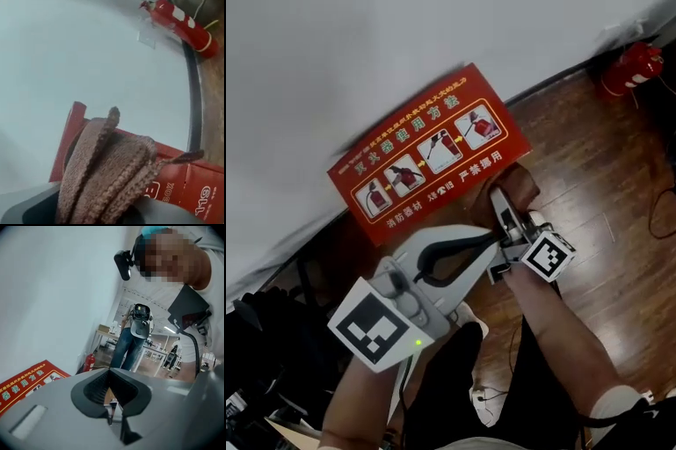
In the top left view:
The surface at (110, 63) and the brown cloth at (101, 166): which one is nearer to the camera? brown cloth at (101, 166)
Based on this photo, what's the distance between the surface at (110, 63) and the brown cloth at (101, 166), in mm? 462
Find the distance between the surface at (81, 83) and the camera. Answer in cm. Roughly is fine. 40
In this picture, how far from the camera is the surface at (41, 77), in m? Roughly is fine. 0.36
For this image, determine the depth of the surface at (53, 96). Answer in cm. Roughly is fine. 35
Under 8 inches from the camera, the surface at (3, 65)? Nope.
